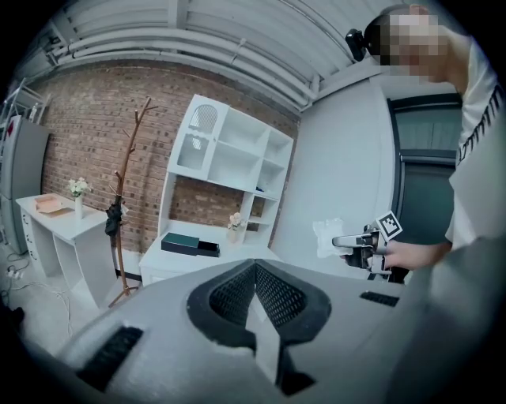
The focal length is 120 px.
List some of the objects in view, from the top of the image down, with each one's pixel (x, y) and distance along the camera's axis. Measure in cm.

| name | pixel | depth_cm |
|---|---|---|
| white flower vase | [232, 233] | 106.5 |
| dark green box | [178, 243] | 68.1 |
| white desk | [156, 264] | 50.7 |

